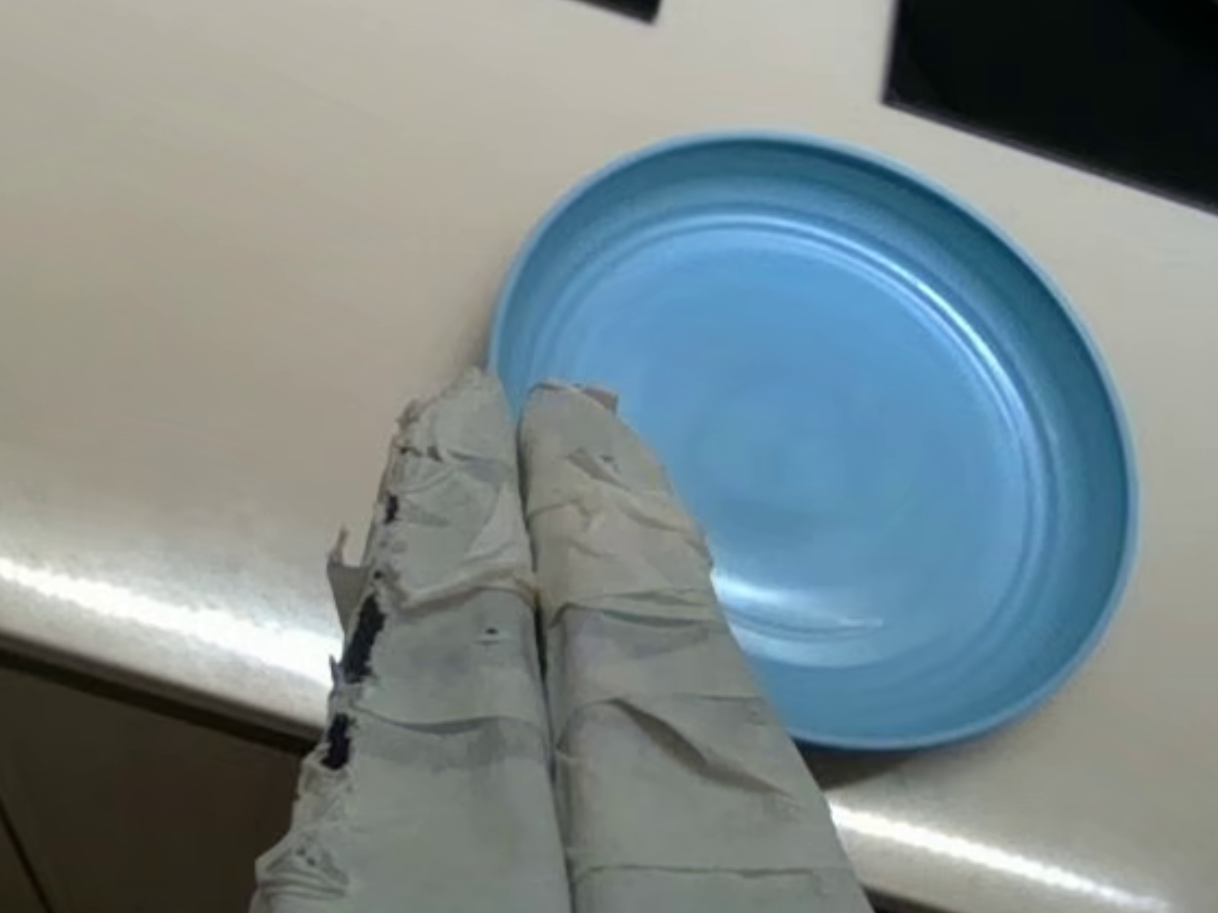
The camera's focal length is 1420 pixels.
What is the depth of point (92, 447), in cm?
39.4
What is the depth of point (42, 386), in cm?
39.9
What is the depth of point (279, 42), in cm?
45.8
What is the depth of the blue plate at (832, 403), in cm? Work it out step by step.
True size ≈ 19.5 cm
Edges: (627, 160), (1064, 678)
Apparent size = √((1064 − 627)² + (678 − 160)²) = 678 px
Depth = focal length × true size ÷ apparent size = 1420 × 19.5 ÷ 678 = 40.8 cm
